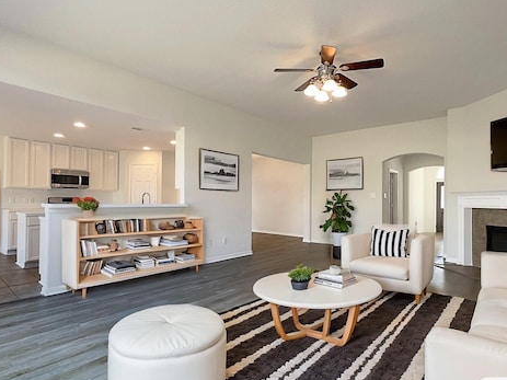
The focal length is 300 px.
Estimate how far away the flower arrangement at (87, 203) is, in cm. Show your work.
Endpoints: (72, 201), (99, 205)
Physical size ≈ 33.1 cm
Size in the image = √((99 - 72)² + (205 - 201)²) = 27 px
Distance from the camera = focal length · physical size / size in the image = 300 · 33.1 / 27 = 367.8 cm
